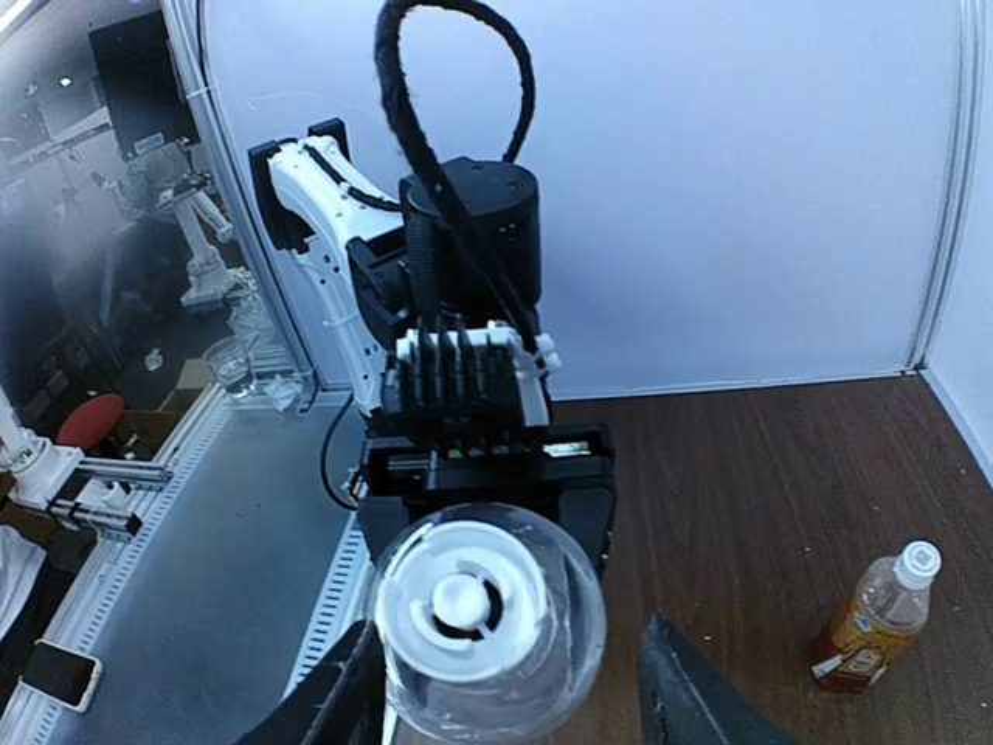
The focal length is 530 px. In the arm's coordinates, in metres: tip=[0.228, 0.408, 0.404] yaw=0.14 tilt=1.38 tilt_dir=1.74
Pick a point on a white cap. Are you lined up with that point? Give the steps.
White cap: at (916, 567)
Where the gripper would land if it went straight down: (512, 651)
Offset right in the image ≈ 0.246 m
Offset up in the image ≈ 0.094 m
Image right, in the arm's axes = (cos(yaw), sin(yaw)) = (cos(0.14), sin(0.14)) = (0.990, 0.140)
Image up, in the arm's axes = (-sin(yaw), cos(yaw)) = (-0.140, 0.990)
Move = offset right × image right + offset up × image up = 0.246 × (0.990, 0.140) + 0.094 × (-0.140, 0.990) = (0.230, 0.128) m
Target = tip + move = (0.228, 0.408) + (0.230, 0.128) = (0.458, 0.536) m
Distance to move = √(0.230² + 0.128²) = 0.263 m
Lined up (within 0.02 m)? 0.263 ≥ 0.02, so no
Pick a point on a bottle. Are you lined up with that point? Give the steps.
Bottle: at (885, 613)
Where the gripper would land if it went straight down: (512, 651)
Offset right in the image ≈ 0.235 m
Offset up in the image ≈ 0.086 m
Image right, in the arm's axes = (cos(yaw), sin(yaw)) = (cos(0.14), sin(0.14)) = (0.990, 0.140)
Image up, in the arm's axes = (-sin(yaw), cos(yaw)) = (-0.140, 0.990)
Move = offset right × image right + offset up × image up = 0.235 × (0.990, 0.140) + 0.086 × (-0.140, 0.990) = (0.221, 0.118) m
Target = tip + move = (0.228, 0.408) + (0.221, 0.118) = (0.449, 0.526) m
Distance to move = √(0.221² + 0.118²) = 0.251 m
Lined up (within 0.02 m)? 0.251 ≥ 0.02, so no
